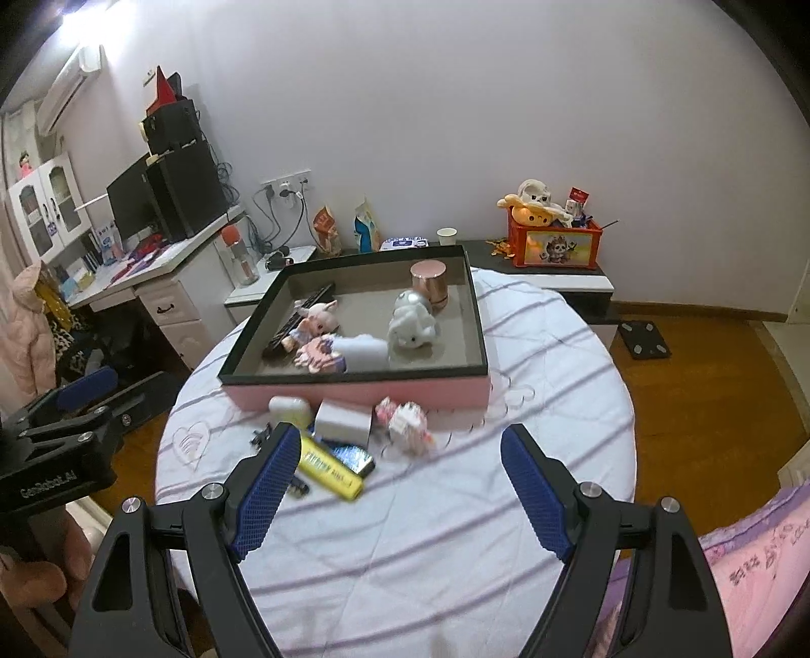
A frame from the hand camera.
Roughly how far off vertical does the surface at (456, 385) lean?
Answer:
3 deg
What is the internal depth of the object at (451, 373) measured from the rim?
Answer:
5.0 cm
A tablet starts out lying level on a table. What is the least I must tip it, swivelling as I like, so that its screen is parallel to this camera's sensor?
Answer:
49 deg
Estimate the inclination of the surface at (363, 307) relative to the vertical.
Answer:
89 deg
